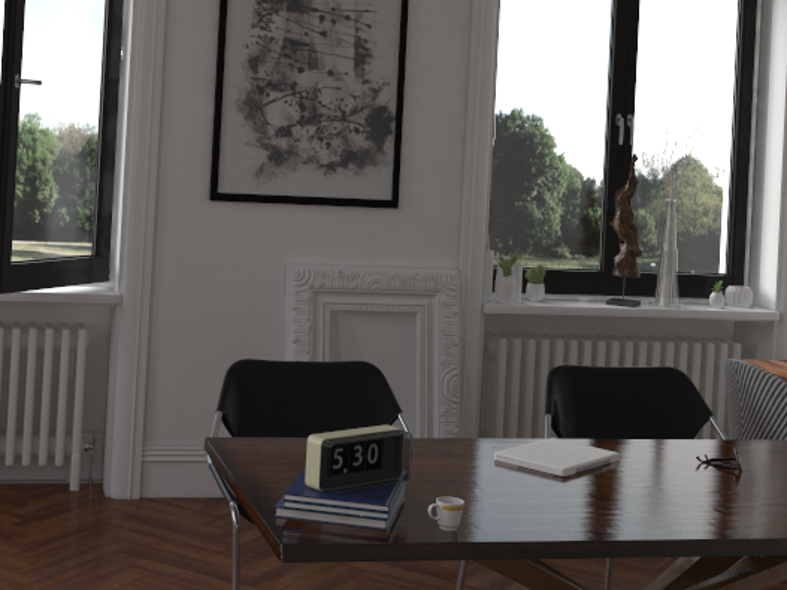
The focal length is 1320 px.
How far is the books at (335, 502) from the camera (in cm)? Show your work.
Endpoints: (282, 495), (403, 502)
True size ≈ 29.6 cm
Size in the image = sqrt((403 - 282)^2 + (502 - 495)^2) = 121 px
Depth = focal length * true size / size in the image = 1320 * 29.6 / 121 = 322.9 cm
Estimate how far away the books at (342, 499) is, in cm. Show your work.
Endpoints: (286, 490), (403, 495)
True size ≈ 28.7 cm
Size in the image = sqrt((403 - 286)^2 + (495 - 490)^2) = 117 px
Depth = focal length * true size / size in the image = 1320 * 28.7 / 117 = 323.8 cm
